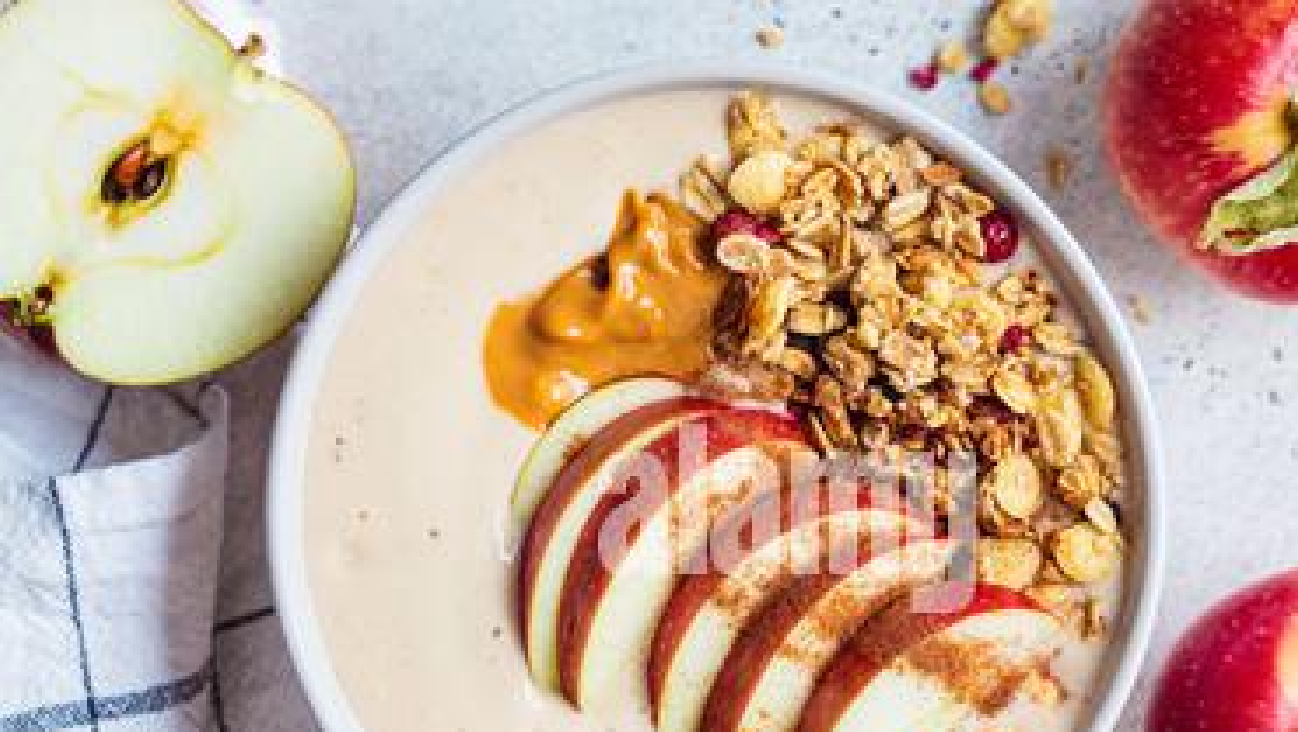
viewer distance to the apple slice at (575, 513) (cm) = 62
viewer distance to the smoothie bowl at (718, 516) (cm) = 63
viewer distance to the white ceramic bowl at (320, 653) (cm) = 62
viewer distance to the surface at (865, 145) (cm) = 64
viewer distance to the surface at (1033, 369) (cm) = 64
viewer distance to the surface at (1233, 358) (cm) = 69
